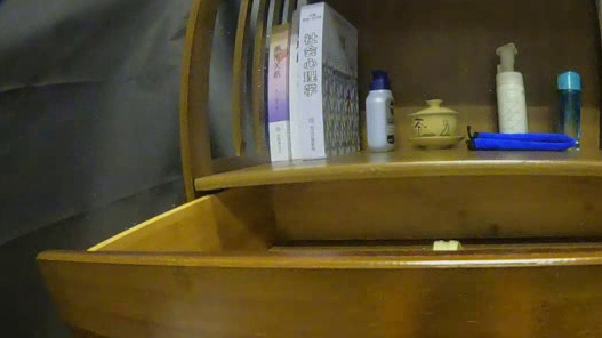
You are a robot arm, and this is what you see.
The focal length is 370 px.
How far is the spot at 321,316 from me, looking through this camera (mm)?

The spot at 321,316 sits about 135 mm away.

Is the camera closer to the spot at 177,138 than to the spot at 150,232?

No

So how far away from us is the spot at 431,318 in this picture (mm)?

I'd say 118 mm.

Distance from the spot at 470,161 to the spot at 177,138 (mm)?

870 mm or so.

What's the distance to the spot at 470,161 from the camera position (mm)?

Its depth is about 279 mm.

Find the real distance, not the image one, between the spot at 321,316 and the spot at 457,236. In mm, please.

309 mm

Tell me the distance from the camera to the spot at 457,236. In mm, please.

The depth is 391 mm.

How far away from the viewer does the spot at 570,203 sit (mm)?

335 mm or so.

